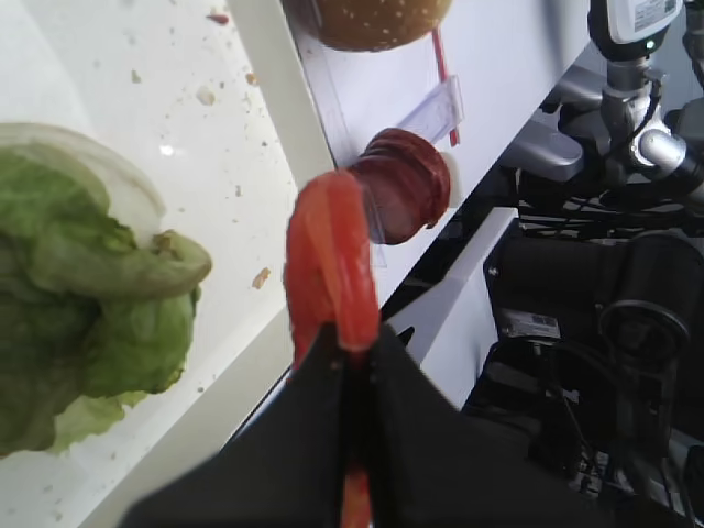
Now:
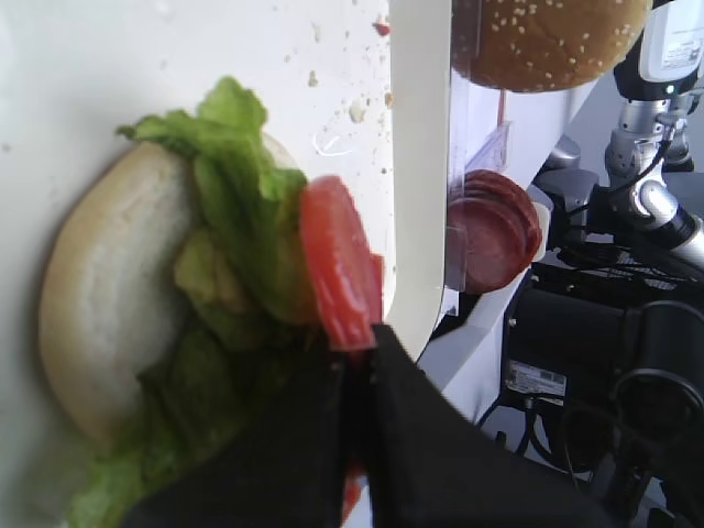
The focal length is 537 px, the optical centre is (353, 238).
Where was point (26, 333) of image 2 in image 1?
out of view
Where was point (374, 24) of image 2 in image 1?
[209, 16]
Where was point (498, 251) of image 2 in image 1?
[398, 202]
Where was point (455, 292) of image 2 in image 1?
[380, 245]
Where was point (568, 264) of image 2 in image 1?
[614, 208]
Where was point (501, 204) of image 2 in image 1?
[396, 157]
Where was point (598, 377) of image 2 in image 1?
[585, 315]
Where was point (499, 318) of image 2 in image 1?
[478, 268]
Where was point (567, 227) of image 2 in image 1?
[605, 170]
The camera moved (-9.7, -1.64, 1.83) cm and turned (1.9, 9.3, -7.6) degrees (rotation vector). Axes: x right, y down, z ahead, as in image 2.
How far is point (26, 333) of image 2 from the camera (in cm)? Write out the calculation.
Same point in image 1: out of view, so can't triangulate
Estimated depth: about 11.2 cm
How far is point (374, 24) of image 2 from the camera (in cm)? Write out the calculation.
Same point in image 1: (209, 16)
Lens distortion: small
Corrected for the turn = (209, 16) rotated by (-1.9, -9.3, 7.6) degrees = (145, 2)
Shift in x = 145 - 374 = -229 px
Pixels from centre = 145 - 353 = -208 px
Depth = (focal length * move right - pixels from centre * move ahead) / shift = (537 * (-9.7) - (-208) * 1.83) / (-229) = (-5208.9 - (-380.64)) / (-229) = -4828.26 / (-229) = 21.1 cm
